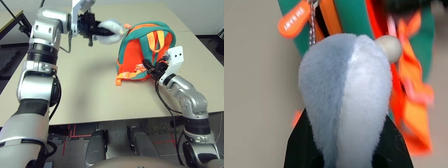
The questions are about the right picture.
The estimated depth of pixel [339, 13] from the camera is 15.1 centimetres.
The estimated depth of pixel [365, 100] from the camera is 8.2 centimetres.
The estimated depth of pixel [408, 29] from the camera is 26.5 centimetres.
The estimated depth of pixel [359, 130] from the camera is 8.1 centimetres.
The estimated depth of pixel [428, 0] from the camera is 25.7 centimetres.
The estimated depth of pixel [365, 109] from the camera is 8.2 centimetres.
